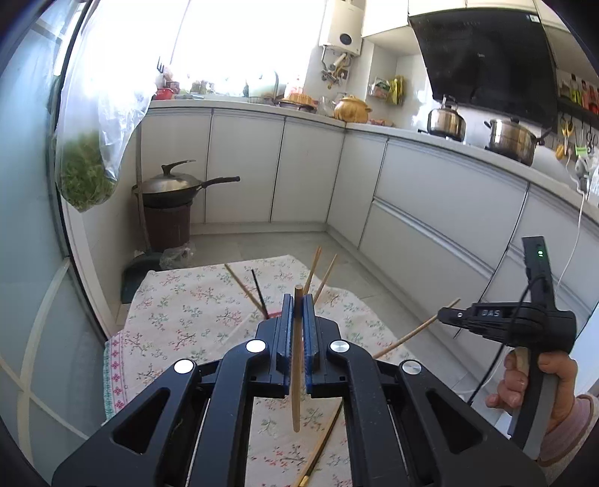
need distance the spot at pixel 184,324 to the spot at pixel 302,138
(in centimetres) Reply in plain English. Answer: The direct distance between the spot at pixel 184,324 and the spot at pixel 302,138 works out to 115.8 centimetres.
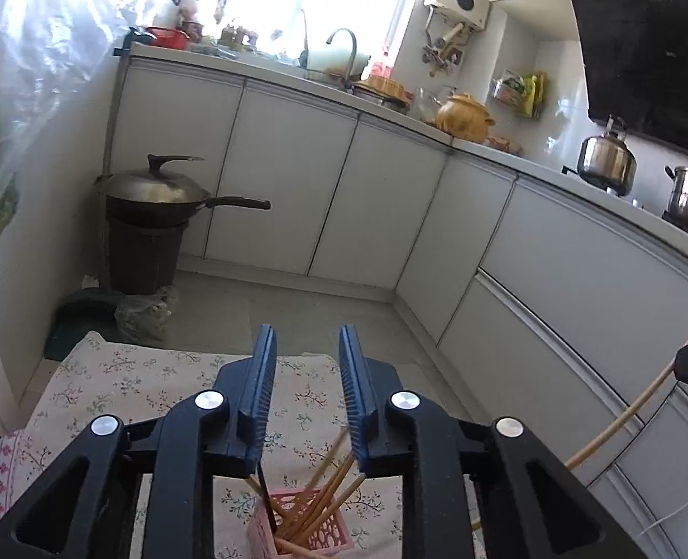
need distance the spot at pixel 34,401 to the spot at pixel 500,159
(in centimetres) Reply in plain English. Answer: The direct distance between the spot at pixel 34,401 and the spot at pixel 500,159 works out to 144.3 centimetres.
